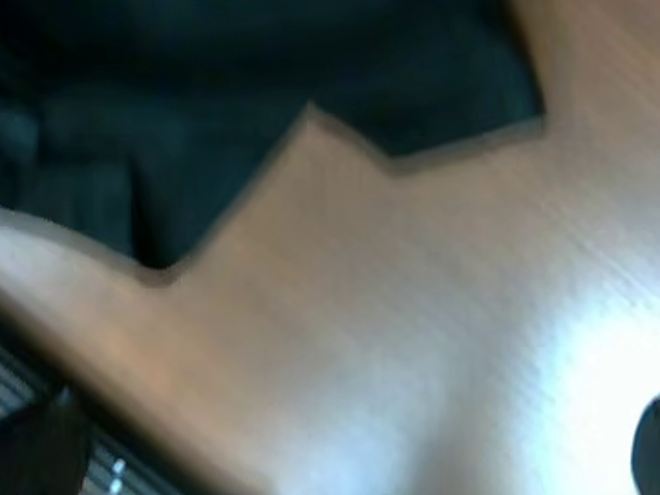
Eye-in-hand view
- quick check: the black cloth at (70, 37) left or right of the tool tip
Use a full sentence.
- The black cloth lies to the gripper's left.
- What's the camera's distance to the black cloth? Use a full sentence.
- The distance between the lens and the black cloth is 22.4 cm.
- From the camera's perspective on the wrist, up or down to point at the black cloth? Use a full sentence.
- For the jaws to point directly at the black cloth, the camera frame direction is up.
